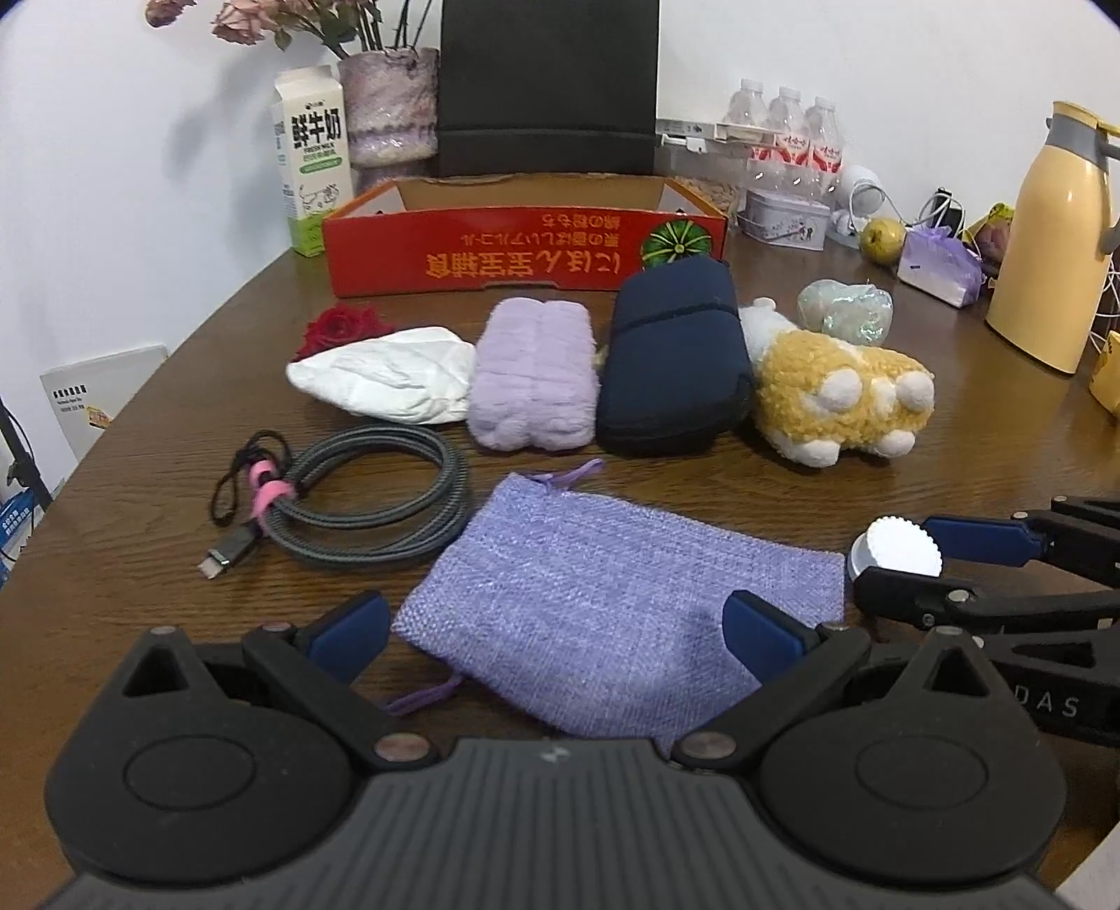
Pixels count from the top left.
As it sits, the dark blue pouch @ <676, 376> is 0.061 m tall.
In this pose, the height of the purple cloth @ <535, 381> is 0.044 m.
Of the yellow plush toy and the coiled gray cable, the coiled gray cable is less tall.
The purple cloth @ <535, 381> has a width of 0.054 m.
